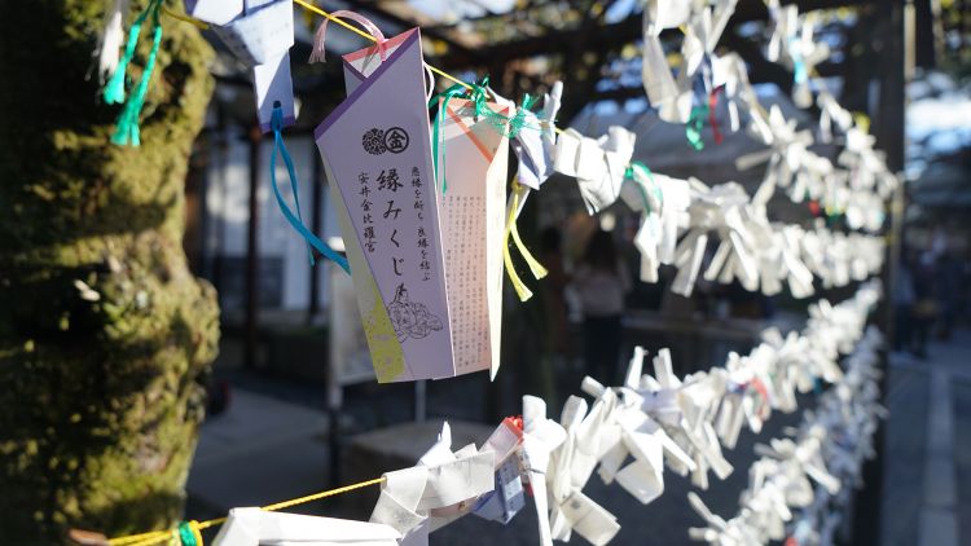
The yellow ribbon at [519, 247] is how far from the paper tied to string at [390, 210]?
10.9 cm

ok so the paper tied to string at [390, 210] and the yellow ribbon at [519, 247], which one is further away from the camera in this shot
the yellow ribbon

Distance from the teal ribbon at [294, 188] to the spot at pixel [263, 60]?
7.3 cm

